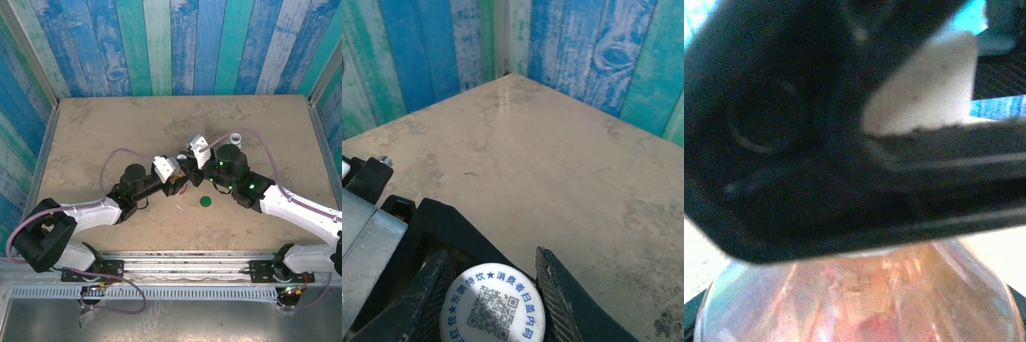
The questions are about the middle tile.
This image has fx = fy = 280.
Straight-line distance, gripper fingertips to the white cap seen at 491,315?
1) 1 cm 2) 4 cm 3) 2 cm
3
